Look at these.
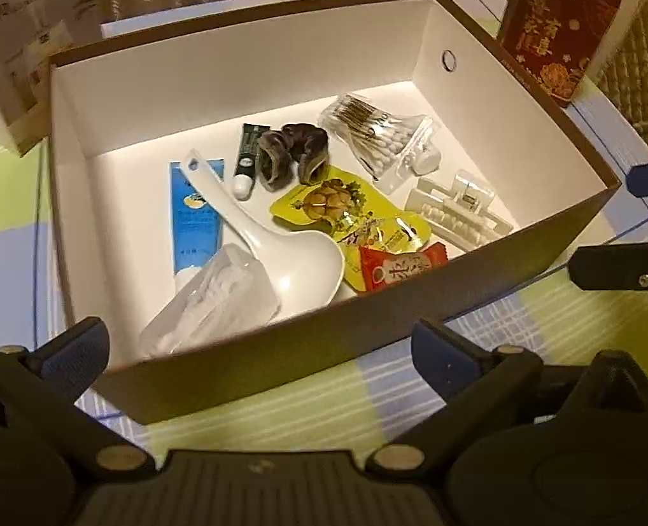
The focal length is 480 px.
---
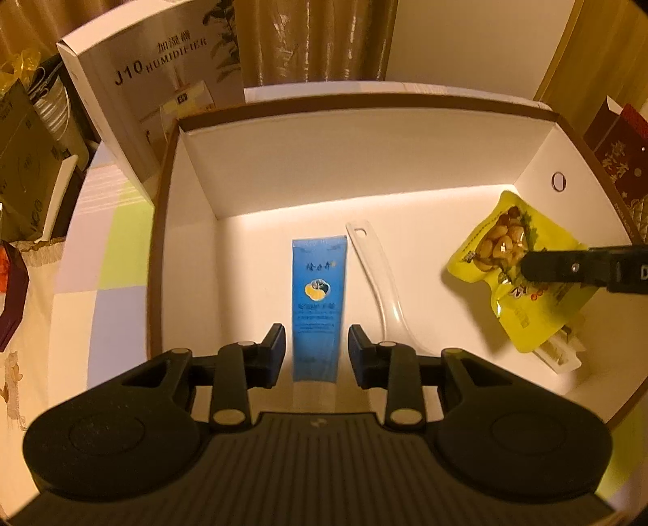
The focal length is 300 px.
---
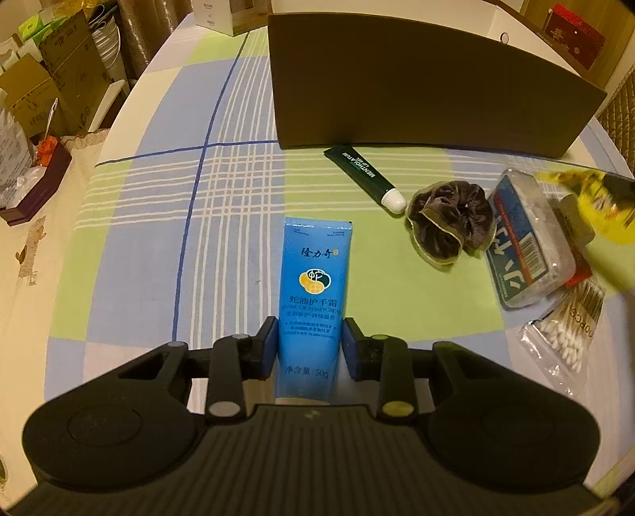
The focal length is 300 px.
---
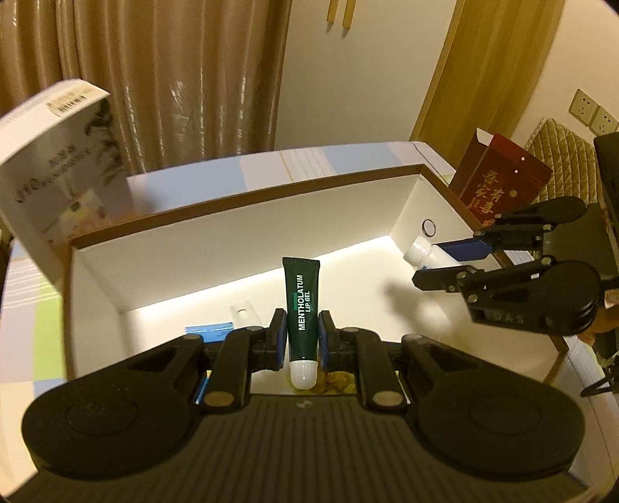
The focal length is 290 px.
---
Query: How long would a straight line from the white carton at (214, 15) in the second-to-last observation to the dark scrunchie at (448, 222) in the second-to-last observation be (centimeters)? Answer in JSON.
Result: {"value_cm": 45.3}
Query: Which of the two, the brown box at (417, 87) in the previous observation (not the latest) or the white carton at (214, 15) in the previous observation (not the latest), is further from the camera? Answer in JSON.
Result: {"value": "white carton"}
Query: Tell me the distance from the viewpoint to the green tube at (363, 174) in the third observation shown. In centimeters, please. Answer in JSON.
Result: {"value_cm": 21.6}
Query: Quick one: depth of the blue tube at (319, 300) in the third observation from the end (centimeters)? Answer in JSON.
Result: {"value_cm": 21.9}
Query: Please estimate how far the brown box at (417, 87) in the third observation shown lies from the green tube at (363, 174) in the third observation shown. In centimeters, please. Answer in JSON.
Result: {"value_cm": 8.1}
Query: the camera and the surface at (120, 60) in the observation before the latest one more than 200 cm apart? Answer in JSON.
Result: {"value": false}
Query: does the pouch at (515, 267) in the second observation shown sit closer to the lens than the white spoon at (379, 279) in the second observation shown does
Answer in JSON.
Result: {"value": true}
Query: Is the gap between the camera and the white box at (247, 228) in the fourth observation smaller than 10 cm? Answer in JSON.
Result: {"value": false}
